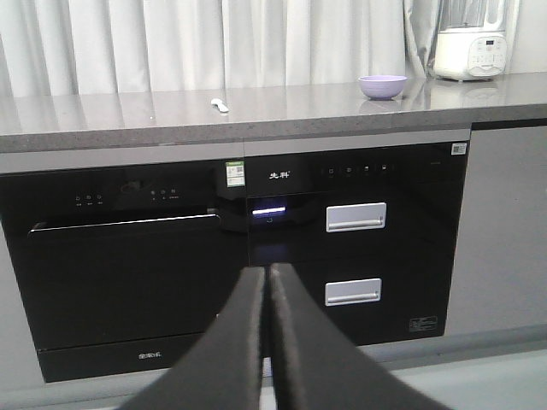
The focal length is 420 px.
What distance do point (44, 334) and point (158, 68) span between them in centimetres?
94.1

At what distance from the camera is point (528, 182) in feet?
3.840

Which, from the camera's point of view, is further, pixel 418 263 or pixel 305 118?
pixel 418 263

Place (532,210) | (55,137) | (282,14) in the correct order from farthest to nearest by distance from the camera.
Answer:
(282,14) > (532,210) > (55,137)

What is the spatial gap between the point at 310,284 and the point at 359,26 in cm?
98.2

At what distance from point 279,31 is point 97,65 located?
0.668m

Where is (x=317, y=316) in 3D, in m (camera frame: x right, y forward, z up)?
(0.011, 0.091, -0.027)

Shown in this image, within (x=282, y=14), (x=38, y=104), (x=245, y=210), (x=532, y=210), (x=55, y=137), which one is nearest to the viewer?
(x=55, y=137)

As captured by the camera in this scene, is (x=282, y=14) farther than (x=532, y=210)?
Yes

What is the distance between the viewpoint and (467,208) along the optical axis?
3.870 feet

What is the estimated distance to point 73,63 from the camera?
61.05 inches

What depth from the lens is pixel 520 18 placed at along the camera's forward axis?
1.636m

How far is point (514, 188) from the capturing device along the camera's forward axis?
3.843ft

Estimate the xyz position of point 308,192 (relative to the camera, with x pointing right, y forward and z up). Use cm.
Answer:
(11.7, 110.6, -1.2)

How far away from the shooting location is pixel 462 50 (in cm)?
146.7

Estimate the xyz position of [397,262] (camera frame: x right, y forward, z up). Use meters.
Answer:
(0.381, 1.219, -0.212)

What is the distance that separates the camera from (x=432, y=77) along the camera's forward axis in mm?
1655

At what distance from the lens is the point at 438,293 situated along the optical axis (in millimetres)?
1275

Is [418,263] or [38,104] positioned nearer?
[418,263]

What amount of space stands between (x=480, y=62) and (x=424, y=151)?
587 millimetres

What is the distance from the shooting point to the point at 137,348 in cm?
120.2

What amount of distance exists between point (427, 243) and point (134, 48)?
46.03 inches

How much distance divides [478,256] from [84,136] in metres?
1.106
